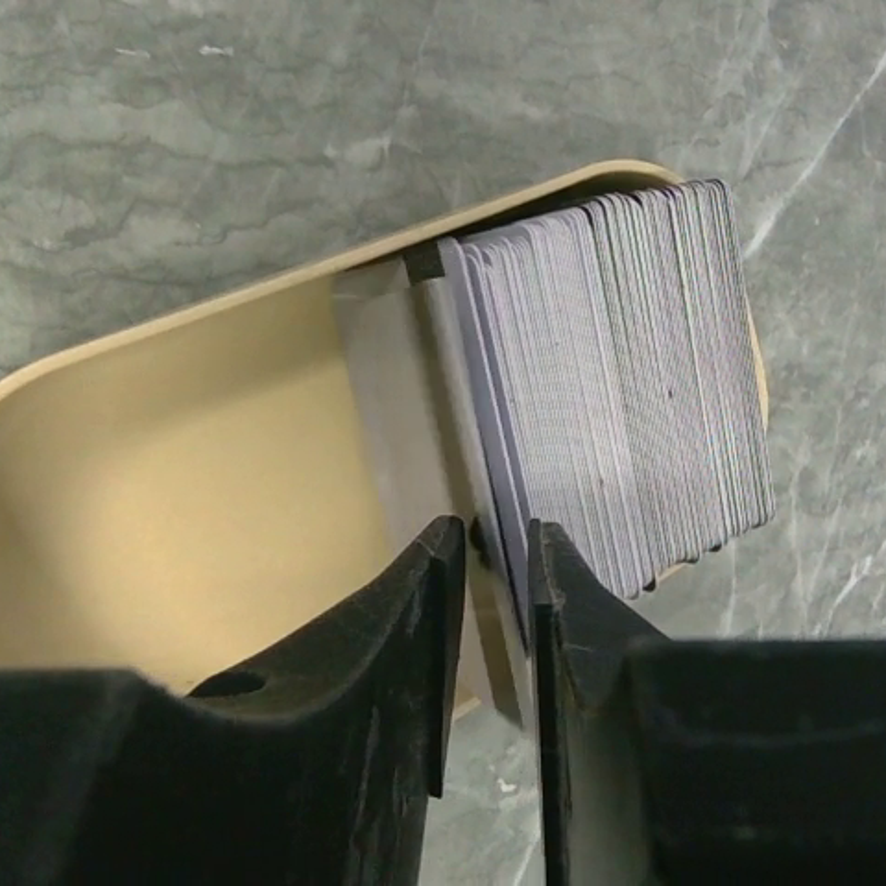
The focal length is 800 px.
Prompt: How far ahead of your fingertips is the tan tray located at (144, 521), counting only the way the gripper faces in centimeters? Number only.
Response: 1.9

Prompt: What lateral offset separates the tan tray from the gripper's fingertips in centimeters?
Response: 7.9 left

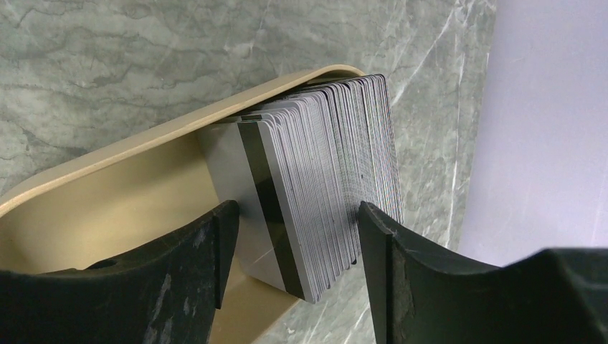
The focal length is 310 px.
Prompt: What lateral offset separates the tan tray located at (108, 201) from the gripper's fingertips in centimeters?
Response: 8.1 left

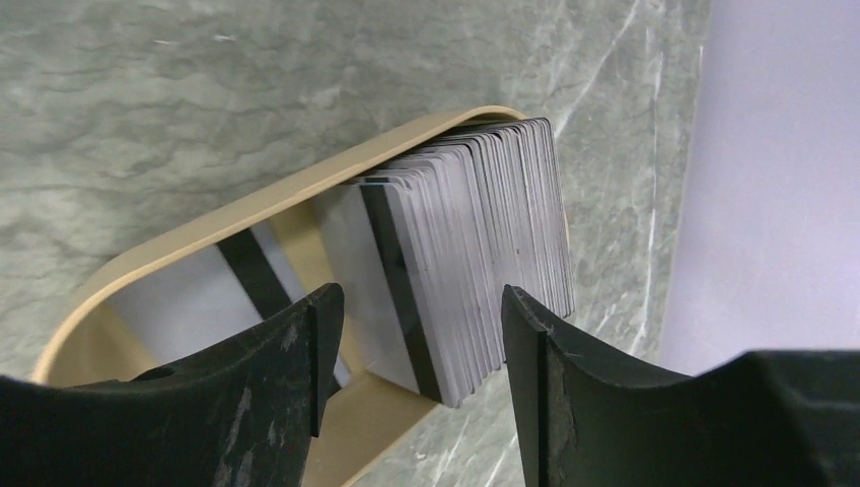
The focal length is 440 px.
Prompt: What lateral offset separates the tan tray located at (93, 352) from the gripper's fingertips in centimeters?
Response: 10.3 left

